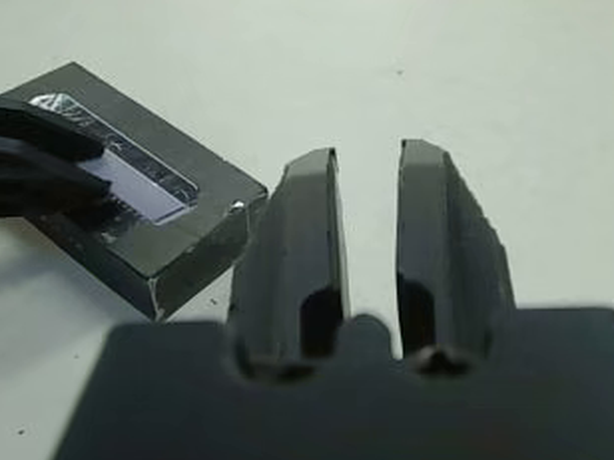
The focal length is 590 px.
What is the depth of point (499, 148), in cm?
29.2
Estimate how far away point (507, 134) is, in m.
0.302
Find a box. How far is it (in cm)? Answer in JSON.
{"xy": [172, 230], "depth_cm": 19.8}
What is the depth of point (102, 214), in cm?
20.0
